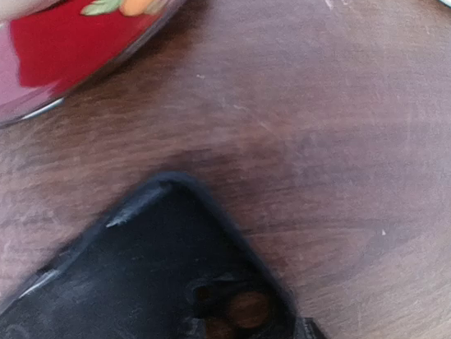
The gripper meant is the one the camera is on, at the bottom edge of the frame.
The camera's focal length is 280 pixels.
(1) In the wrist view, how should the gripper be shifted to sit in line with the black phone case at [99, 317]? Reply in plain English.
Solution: Lining the jaws up with the black phone case at [99, 317] requires a translation of 59 mm left and 0 mm up.
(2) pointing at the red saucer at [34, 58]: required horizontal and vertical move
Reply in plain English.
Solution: For a straight-on approach to the red saucer at [34, 58], shift the end effector 92 mm left and 101 mm up.
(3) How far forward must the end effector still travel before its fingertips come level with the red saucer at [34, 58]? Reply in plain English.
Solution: The axial distance from the jaws to the red saucer at [34, 58] is 39 mm.
